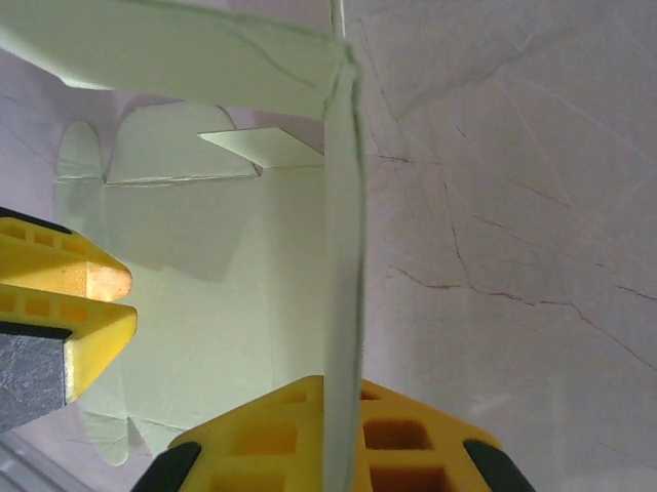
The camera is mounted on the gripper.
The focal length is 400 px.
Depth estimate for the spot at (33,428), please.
29.8 centimeters
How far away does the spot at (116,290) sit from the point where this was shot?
20.0 centimeters
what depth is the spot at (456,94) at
15.0 centimeters
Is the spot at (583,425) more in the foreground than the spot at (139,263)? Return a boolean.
true
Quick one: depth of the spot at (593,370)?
15.0 centimeters
